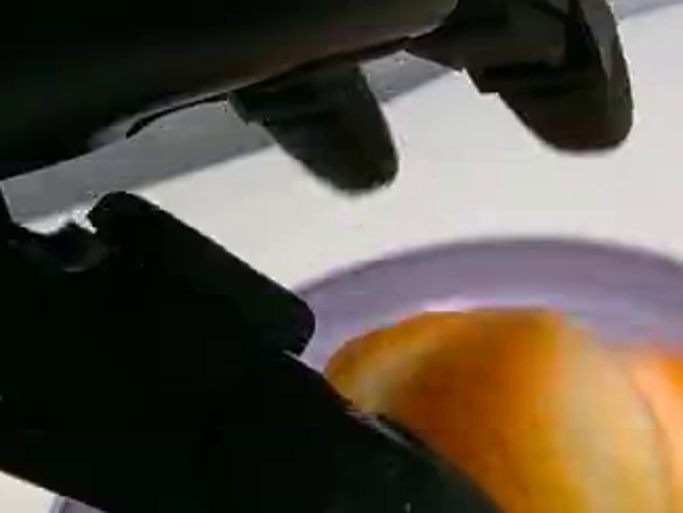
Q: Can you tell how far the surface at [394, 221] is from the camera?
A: 33.1 cm
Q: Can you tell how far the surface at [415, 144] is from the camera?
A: 37.9 cm
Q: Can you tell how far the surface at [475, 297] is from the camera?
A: 24.9 cm
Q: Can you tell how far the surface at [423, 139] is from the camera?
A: 38.1 cm
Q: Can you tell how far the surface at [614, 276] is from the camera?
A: 22.4 cm
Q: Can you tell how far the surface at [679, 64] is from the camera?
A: 37.4 cm
